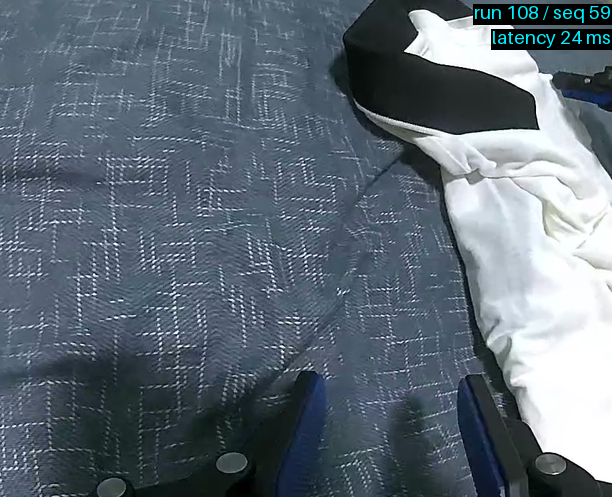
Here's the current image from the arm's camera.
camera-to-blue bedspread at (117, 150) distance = 13.6 cm
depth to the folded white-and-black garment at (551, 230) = 19.1 cm
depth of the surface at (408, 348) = 16.2 cm
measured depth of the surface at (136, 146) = 14.0 cm
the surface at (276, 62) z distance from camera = 18.7 cm
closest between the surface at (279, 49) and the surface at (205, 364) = the surface at (205, 364)
